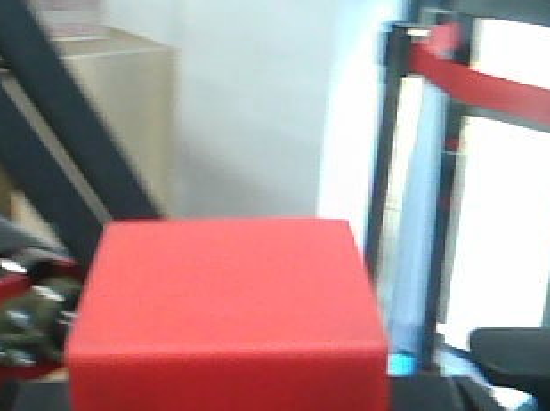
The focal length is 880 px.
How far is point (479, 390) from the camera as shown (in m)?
0.107

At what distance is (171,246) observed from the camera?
0.355ft

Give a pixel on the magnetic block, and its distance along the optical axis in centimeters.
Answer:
(228, 406), 9.1 centimeters

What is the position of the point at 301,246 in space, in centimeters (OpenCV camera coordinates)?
(0.3, 0.5, 10.8)

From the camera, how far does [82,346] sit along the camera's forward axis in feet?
0.288

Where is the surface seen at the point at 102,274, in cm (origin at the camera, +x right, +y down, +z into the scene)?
(-2.0, 0.8, 10.2)

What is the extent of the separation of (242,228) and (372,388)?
3.0 centimetres

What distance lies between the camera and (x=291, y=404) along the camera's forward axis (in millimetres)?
91

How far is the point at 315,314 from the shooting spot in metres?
0.094

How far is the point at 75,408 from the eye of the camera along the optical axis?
9.4 centimetres

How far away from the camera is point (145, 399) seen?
3.52 inches

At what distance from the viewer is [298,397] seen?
3.58 inches
